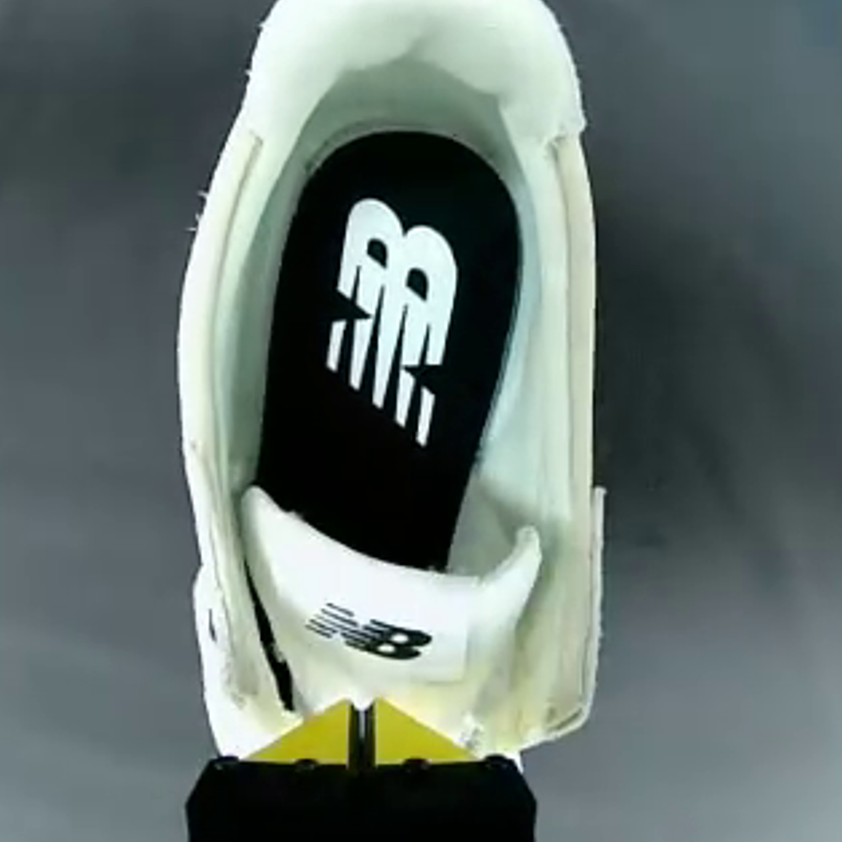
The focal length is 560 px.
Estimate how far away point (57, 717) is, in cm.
23.5
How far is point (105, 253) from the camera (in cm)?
16.4
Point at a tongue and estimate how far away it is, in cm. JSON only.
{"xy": [368, 628], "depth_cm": 9.2}
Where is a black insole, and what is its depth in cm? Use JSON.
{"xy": [392, 312], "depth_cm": 13.3}
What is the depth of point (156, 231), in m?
0.162
